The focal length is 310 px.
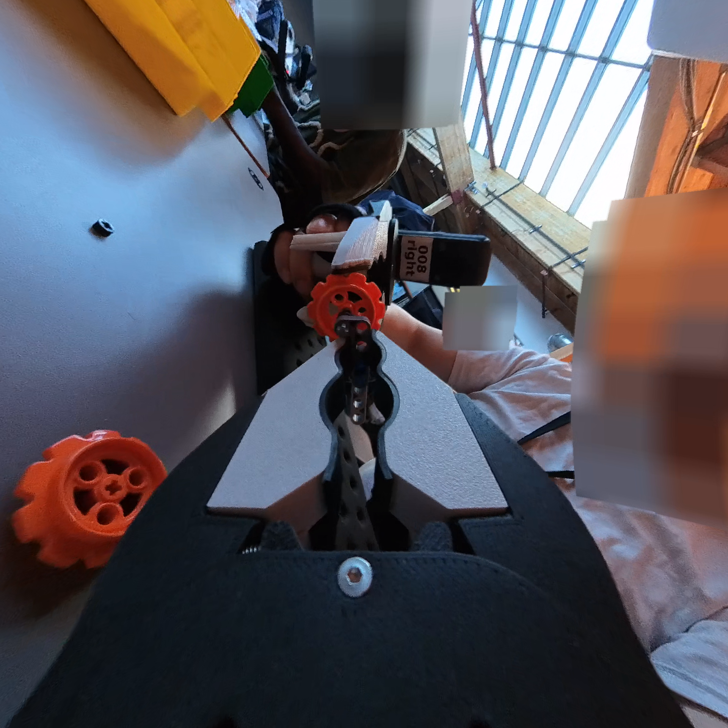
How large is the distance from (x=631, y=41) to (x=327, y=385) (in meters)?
7.060

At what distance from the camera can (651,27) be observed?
1624 millimetres

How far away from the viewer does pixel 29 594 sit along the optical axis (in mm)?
77

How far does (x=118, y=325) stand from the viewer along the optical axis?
13.7cm

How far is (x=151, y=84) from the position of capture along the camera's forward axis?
0.978 ft

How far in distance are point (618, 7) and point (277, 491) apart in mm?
7310

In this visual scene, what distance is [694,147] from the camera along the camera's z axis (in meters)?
2.207

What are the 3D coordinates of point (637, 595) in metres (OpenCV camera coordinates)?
(0.234, 0.198, 0.262)

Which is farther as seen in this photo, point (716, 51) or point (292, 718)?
point (716, 51)

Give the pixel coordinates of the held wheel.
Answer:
[345, 305]

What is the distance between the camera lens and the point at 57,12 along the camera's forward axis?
0.703ft

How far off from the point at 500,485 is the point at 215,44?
41.8 cm

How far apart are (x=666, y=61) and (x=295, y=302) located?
315.0 cm

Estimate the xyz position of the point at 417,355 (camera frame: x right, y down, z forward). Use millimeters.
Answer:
(84, -13, 479)

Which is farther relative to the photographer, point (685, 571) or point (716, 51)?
point (716, 51)

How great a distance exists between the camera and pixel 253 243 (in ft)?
1.104

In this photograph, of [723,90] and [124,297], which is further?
[723,90]

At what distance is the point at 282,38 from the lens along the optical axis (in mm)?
837
